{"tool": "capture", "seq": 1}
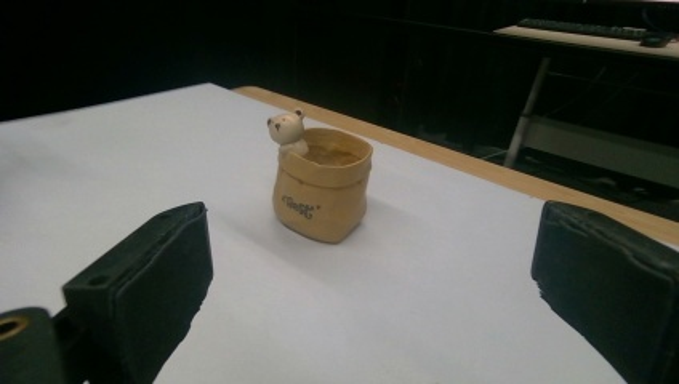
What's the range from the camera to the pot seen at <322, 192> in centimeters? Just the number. 27.2
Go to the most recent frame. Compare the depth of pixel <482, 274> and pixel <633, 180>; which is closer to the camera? pixel <482, 274>
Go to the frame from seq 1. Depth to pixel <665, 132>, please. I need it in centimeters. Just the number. 142.4
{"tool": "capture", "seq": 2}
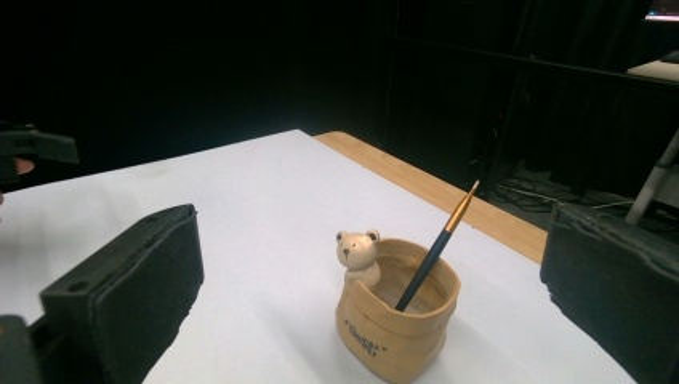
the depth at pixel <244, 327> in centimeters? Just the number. 28.8
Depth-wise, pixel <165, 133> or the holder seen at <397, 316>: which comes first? holder seen at <397, 316>
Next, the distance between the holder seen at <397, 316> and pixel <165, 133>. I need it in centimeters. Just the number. 87.6
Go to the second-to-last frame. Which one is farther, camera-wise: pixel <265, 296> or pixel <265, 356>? pixel <265, 296>
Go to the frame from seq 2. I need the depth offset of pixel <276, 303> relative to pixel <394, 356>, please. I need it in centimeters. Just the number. 8.0
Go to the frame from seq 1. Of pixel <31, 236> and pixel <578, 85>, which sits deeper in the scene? pixel <578, 85>
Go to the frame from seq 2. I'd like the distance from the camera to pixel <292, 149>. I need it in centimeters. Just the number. 60.6
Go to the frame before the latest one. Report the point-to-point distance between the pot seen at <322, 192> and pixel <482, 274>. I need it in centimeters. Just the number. 14.7
